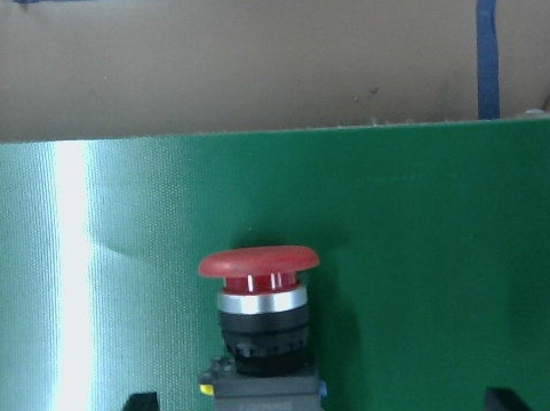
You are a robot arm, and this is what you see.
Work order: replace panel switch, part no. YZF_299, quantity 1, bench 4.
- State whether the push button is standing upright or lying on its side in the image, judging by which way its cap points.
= Cap pointing toward the top of the image
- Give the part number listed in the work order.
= YZF_299
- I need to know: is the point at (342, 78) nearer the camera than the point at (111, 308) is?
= no
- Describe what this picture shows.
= A mushroom-shaped push button with a red cap, a silver ring and a black body lies on a shiny green surface, with a brownish-grey area and a strip of blue tape beyond it.
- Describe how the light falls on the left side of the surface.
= Bright, glaring vertical reflection
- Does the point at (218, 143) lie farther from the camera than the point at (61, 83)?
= no
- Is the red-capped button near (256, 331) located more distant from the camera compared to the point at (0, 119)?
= no
